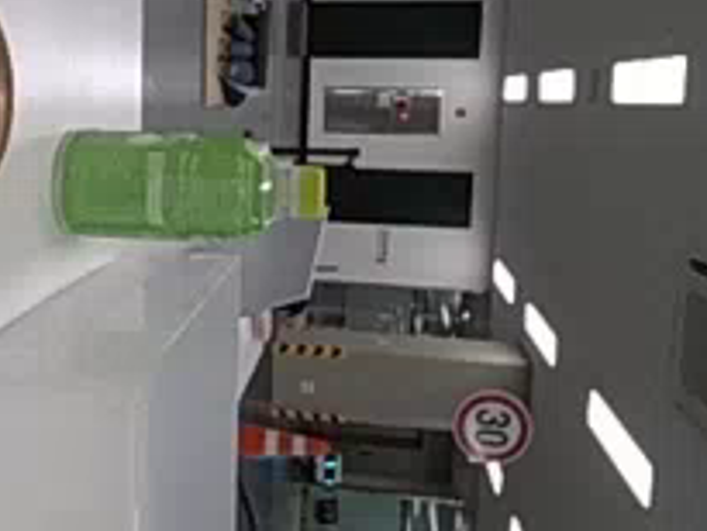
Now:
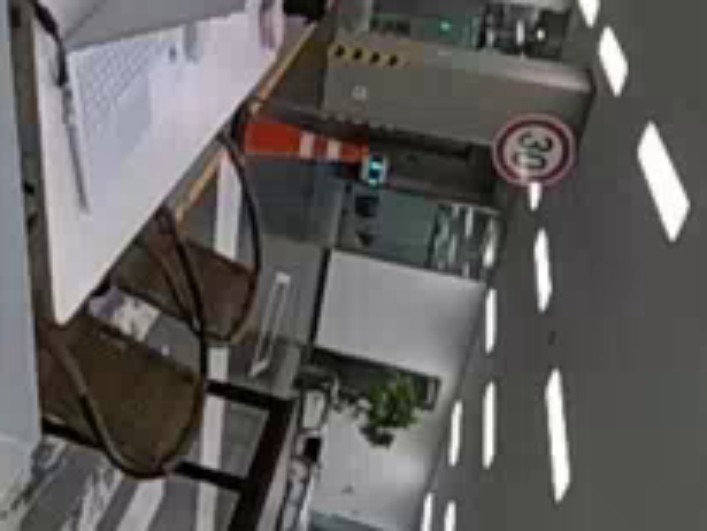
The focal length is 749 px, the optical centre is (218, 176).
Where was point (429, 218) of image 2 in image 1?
[392, 518]
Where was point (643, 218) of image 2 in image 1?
[611, 488]
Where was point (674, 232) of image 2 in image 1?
[646, 499]
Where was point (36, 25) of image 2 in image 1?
hidden
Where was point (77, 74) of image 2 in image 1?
hidden
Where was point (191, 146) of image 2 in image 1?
hidden
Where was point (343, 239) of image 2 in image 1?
out of view
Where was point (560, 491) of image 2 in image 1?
out of view
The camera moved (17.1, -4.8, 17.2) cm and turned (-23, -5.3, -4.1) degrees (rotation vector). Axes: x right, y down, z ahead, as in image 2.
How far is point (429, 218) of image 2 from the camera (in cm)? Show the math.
In image 1: (392, 518)
Lens distortion: small
Without the rotation = (392, 518) rotated by (23, 5.3, 4.1) degrees = (434, 213)
Disparity in x = 434 - 429 = 5 px, too small to triangulate
Depth by eye ~ 1249.0 cm
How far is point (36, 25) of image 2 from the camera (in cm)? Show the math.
In image 1: hidden, so can't triangulate
Depth by eye ~ 80.9 cm
